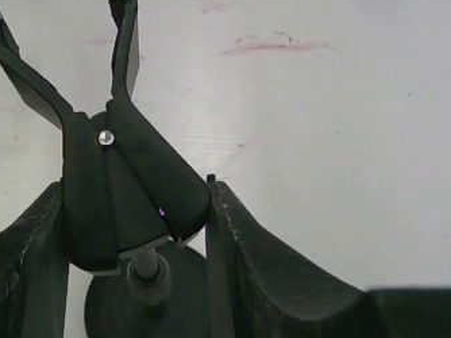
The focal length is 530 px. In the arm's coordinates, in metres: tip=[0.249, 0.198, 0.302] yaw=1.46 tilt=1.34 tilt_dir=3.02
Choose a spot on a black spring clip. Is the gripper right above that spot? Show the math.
Black spring clip: at (118, 171)
Going straight down, the gripper lands at: (141, 196)
Offset right in the image ≈ -0.005 m
Offset up in the image ≈ 0.001 m
Image right, in the arm's axes = (cos(yaw), sin(yaw)) = (cos(1.46), sin(1.46)) = (0.111, 0.994)
Image up, in the arm's axes = (-sin(yaw), cos(yaw)) = (-0.994, 0.111)
Move = offset right · image right + offset up · image up = -0.005 · (0.111, 0.994) + 0.001 · (-0.994, 0.111) = (-0.002, -0.005) m
Target = tip + move = (0.249, 0.198) + (-0.002, -0.005) = (0.247, 0.193) m
Length of the move = √((-0.002)² + (-0.005)²) = 0.005 m
Lined up (within 0.02 m)? 0.005 < 0.02, so yes
